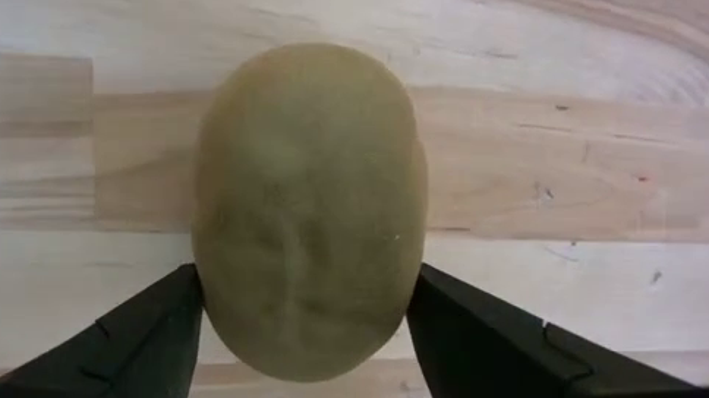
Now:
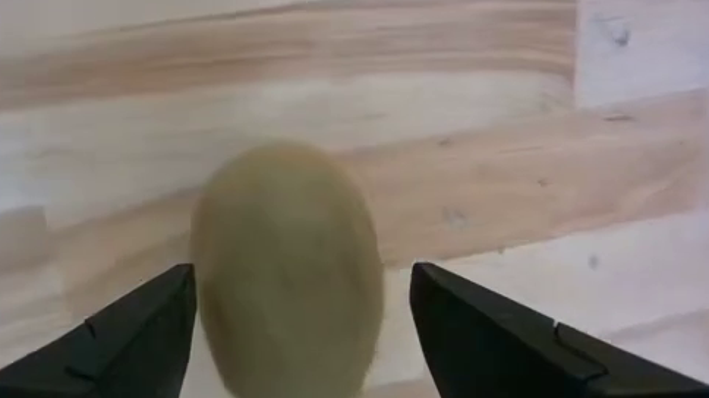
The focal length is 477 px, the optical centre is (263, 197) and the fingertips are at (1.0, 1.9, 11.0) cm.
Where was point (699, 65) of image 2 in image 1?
out of view
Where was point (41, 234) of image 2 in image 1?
[81, 96]
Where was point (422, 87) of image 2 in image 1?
[561, 35]
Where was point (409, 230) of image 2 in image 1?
[491, 197]
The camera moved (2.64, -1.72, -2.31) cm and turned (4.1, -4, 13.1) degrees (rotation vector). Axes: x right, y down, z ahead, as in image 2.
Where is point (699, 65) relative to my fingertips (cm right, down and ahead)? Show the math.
Same point in image 1: out of view, so can't triangulate
Estimated depth ~ 15.0 cm
Right of the camera ~ 13.9 cm
Down from the camera ~ -4.2 cm
From the fingertips = (right, down, depth) - fingertips = (13.9, -4.2, 15.0) - (1.0, 1.9, 11.0) = (12.9, -6.1, 4.0) cm
If I closed now, would that point be between the fingertips? no
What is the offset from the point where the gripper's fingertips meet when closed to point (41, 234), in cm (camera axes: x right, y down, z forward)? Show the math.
Same point in image 1: (81, 96)
Lens distortion: small
Corrected for the turn = (81, 96) rotated by (-4.1, 4, -13.1) degrees = (106, 171)
Disparity in x = 106 - 41 = 65 px
Pixels from centre = 106 - 263 = -157 px
Depth = (focal length * move right - pixels from centre * move ahead) / disparity = (477 * 2.64 - (-157) * (-2.31)) / 65 = (1259.28 - 362.67) / 65 = 896.61 / 65 = 13.8 cm
Right of the camera = (x - centre x) * depth / focal length = (41 - 263) * 13.8 / 477 = -6.4 cm
Down from the camera = (y - centre y) * depth / focal length = (234 - 197) * 13.8 / 477 = 1.1 cm
From the fingertips = (right, down, depth) - fingertips = (-6.4, 1.1, 13.8) - (1.0, 1.9, 11.0) = (-7.4, -0.8, 2.8) cm
If I closed now, would that point be between the fingertips? no
